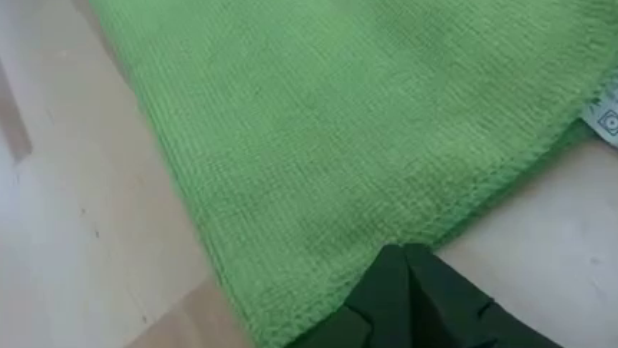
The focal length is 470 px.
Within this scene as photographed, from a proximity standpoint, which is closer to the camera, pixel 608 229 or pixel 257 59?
pixel 608 229

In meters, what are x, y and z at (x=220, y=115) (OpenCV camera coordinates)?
(-0.029, -0.019, 0.155)

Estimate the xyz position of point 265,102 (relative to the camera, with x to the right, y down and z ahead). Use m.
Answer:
(-0.013, -0.023, 0.151)

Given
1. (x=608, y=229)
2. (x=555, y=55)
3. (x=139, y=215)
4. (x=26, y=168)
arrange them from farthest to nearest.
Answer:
(x=26, y=168) > (x=139, y=215) > (x=555, y=55) > (x=608, y=229)

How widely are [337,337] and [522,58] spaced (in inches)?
3.75

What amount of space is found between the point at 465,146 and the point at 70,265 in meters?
0.122

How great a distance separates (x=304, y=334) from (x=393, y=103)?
0.220 ft

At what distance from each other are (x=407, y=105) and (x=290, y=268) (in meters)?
0.055

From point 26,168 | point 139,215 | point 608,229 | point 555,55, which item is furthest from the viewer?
point 26,168

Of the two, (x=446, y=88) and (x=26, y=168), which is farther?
(x=26, y=168)

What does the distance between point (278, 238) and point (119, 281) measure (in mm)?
50

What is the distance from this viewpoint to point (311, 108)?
0.142m

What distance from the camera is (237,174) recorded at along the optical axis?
14.0cm

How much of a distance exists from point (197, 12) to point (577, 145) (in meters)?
0.148

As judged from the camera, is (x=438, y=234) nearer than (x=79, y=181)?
Yes

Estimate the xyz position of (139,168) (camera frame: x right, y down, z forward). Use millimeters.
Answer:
(-55, -2, 158)

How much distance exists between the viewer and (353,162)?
4.99 inches

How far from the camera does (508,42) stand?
0.125m

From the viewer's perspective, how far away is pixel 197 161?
5.83 inches

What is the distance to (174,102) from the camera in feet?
0.546

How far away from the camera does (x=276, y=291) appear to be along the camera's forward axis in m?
0.116

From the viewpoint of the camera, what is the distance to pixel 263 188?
0.440 ft

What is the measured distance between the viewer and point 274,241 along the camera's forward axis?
0.124 meters
